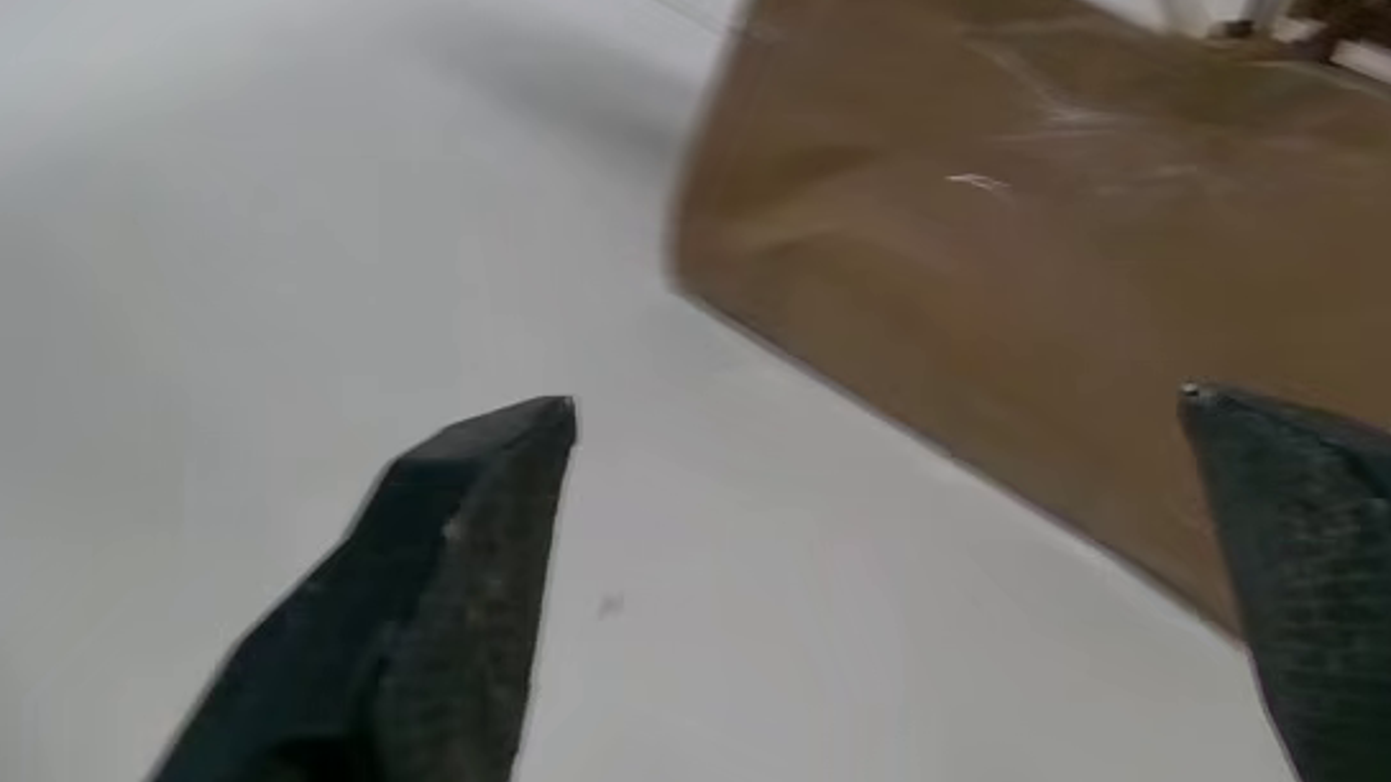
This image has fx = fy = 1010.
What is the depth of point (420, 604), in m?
0.064
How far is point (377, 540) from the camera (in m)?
0.070
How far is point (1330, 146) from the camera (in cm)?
23.0
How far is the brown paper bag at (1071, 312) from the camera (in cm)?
27.2
